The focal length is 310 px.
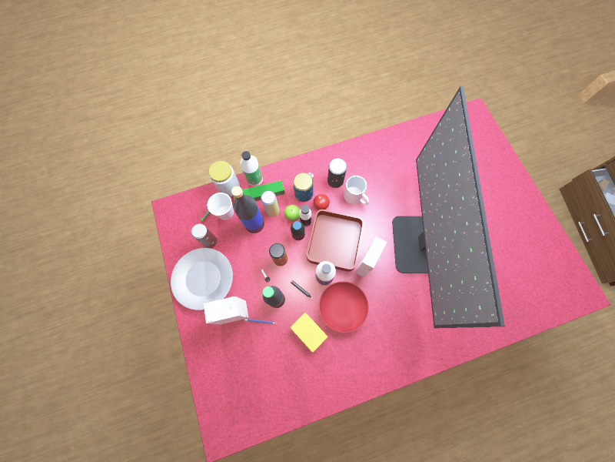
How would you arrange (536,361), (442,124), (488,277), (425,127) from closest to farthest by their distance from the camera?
(488,277) < (442,124) < (425,127) < (536,361)

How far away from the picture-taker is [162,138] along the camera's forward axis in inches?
93.01

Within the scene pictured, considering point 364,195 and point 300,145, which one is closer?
point 364,195

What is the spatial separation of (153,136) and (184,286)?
1687mm

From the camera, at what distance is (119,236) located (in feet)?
7.001

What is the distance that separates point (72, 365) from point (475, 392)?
238.4 cm

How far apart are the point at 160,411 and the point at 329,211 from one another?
5.180ft

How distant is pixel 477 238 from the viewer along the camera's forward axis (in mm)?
733

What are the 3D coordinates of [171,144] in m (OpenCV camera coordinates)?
(-1.011, -0.644, 2.345)

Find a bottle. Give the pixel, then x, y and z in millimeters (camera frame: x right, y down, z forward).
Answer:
(274, 296), at (-100, 197, 944)

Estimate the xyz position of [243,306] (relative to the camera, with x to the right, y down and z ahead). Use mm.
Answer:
(-216, 252, 1059)

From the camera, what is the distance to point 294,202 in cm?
123.8

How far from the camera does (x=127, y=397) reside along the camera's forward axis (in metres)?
1.834

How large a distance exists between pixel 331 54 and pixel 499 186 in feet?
6.326

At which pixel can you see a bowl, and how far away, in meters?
(344,306), 1.110 meters

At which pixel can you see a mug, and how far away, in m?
(355, 187), 1.249 m

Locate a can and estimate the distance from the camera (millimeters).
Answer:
[204,236], 1064 millimeters

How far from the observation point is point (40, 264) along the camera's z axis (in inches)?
81.96

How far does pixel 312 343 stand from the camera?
1041 mm

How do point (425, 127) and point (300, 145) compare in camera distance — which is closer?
point (425, 127)

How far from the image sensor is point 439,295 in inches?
37.57
